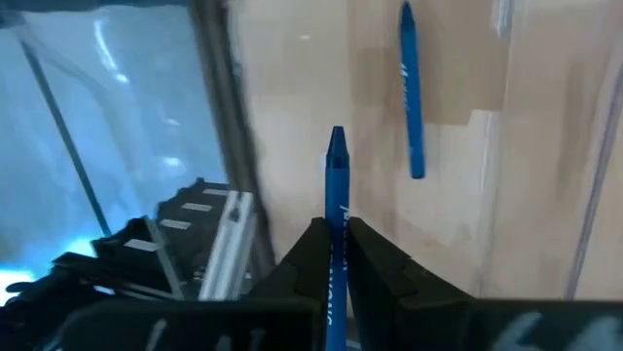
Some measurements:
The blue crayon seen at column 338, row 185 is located 20 millimeters from the end effector's fingertips.
